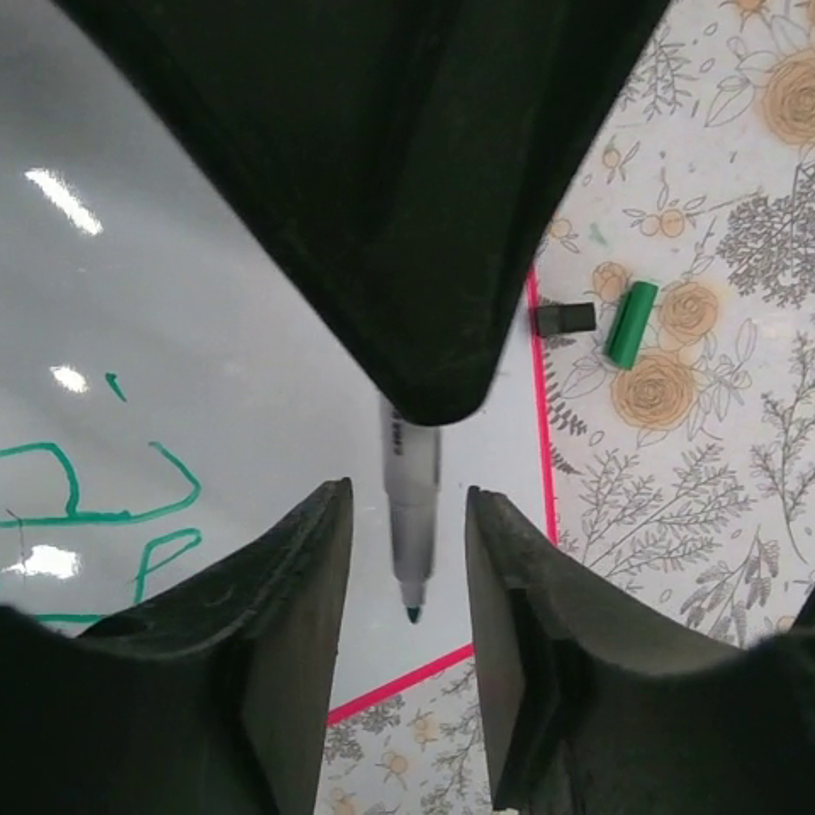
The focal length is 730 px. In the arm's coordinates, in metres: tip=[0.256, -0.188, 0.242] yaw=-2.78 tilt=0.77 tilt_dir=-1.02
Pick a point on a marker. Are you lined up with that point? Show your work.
Marker: at (411, 442)
Spot straight below the gripper: (401, 507)
Gap right in the image ≈ 0.008 m
Gap up in the image ≈ 0.018 m
Image right, in the arm's axes = (cos(yaw), sin(yaw)) = (cos(-2.78), sin(-2.78)) = (-0.935, -0.354)
Image up, in the arm's axes = (-sin(yaw), cos(yaw)) = (0.354, -0.935)
Move = gap right × image right + gap up × image up = 0.008 × (-0.935, -0.354) + 0.018 × (0.354, -0.935) = (-0.001, -0.020) m
New position = tip + move = (0.256, -0.188) + (-0.001, -0.020) = (0.255, -0.208) m
Length of the move = √((-0.001)² + (-0.020)²) = 0.02002 m
Lined up (within 0.02 m)? 0.02002 ≥ 0.02, so no
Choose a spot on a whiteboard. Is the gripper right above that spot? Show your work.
Whiteboard: at (11, 343)
Spot straight below the gripper: (401, 507)
Gap right in the image ≈ -0.122 m
Gap up in the image ≈ 0.031 m
Image right, in the arm's axes = (cos(yaw), sin(yaw)) = (cos(-2.78), sin(-2.78)) = (-0.935, -0.354)
Image up, in the arm's axes = (-sin(yaw), cos(yaw)) = (0.354, -0.935)
Move = gap right × image right + gap up × image up = -0.122 × (-0.935, -0.354) + 0.031 × (0.354, -0.935) = (0.125, 0.014) m
New position = tip + move = (0.256, -0.188) + (0.125, 0.014) = (0.381, -0.174) m
Length of the move = √(0.125² + 0.014²) = 0.126 m
Lined up (within 0.02 m)? 0.126 ≥ 0.02, so no
